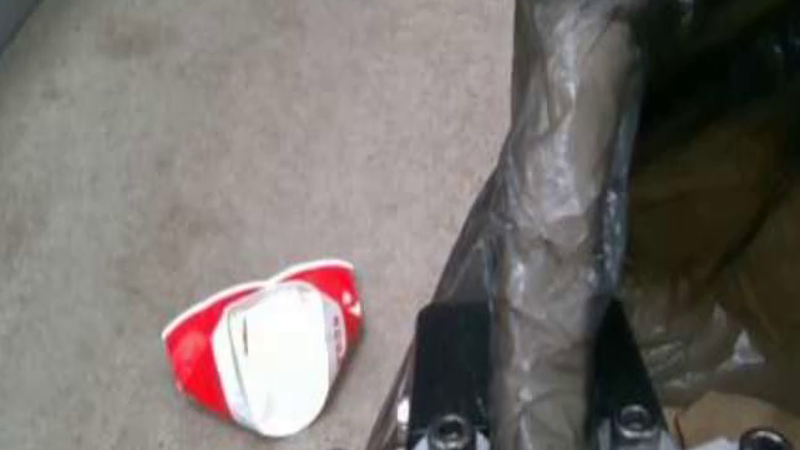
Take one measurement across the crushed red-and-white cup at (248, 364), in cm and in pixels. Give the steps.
Real size ≈ 14.7 cm
Endpoints: (179, 388), (361, 327)
Size in pixels = √((361 − 179)² + (388 − 327)²) = 192 px
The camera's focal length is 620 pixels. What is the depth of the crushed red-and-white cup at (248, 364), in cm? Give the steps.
Depth = focal length × real size ÷ size in pixels = 620 × 14.7 ÷ 192 = 47.5 cm
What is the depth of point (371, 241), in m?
0.602
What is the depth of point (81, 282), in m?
0.548
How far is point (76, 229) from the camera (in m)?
0.583
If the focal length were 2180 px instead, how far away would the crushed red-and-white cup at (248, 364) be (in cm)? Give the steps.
Depth = focal length × real size ÷ size in pixels = 2180 × 14.7 ÷ 192 = 166.9 cm
